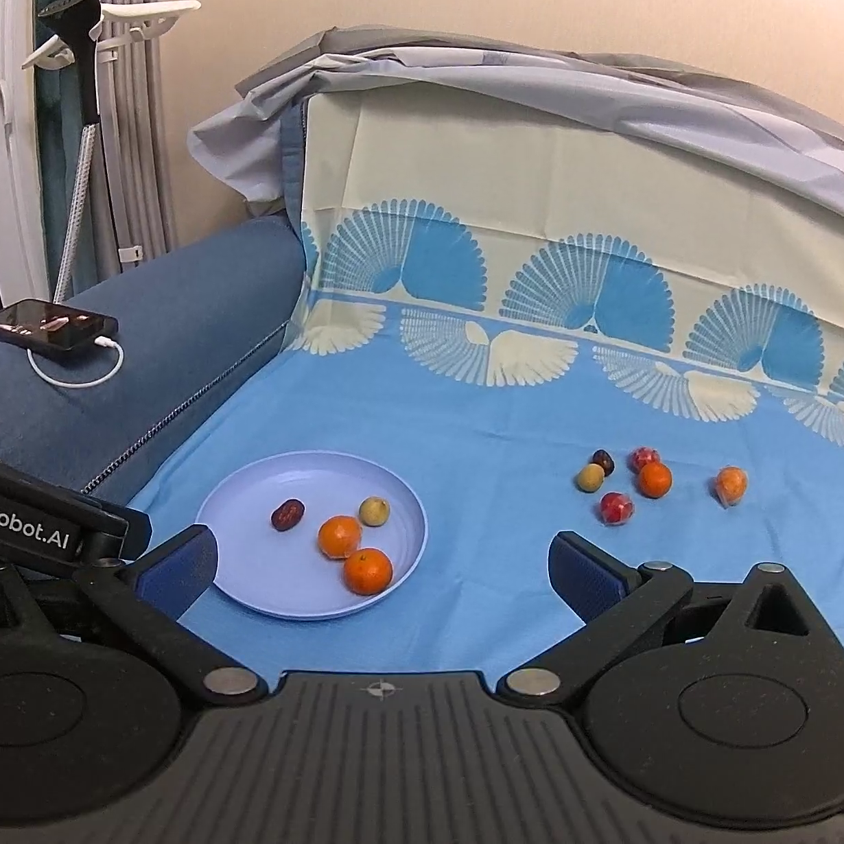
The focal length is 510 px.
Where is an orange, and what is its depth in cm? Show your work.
Position in the image: (366, 573)
Edges: (342, 571), (392, 571)
Span in pixels = 392 − 342 = 50 px
Physical span ≈ 3.9 cm
Distance = focal length × physical span / span in pixels = 510 × 3.9 / 50 = 39.8 cm
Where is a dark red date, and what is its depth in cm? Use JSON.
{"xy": [286, 517], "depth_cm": 44.4}
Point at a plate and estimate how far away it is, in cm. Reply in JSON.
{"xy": [278, 573], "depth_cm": 40.4}
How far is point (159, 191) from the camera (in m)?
1.058
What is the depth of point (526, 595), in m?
0.384
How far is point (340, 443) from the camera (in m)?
0.571
